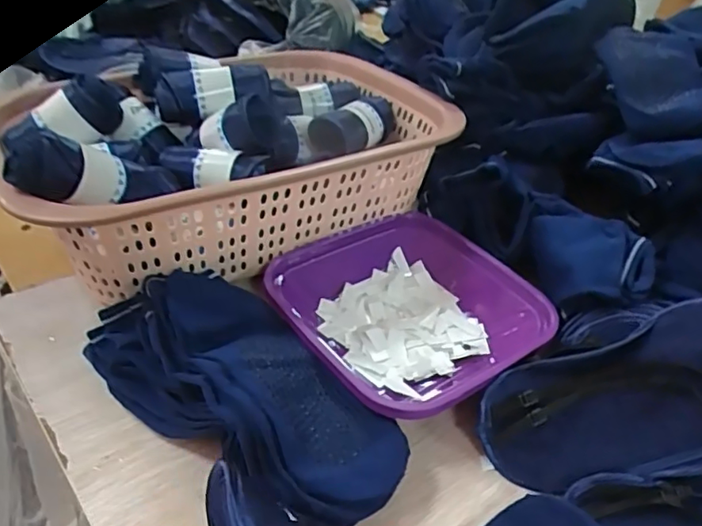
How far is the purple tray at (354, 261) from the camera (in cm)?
46.2
